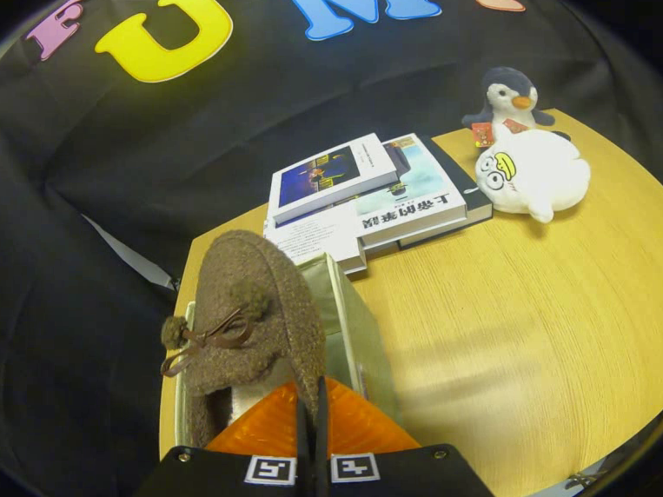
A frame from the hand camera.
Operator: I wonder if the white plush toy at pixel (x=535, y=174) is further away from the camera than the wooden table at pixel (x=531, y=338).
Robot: yes
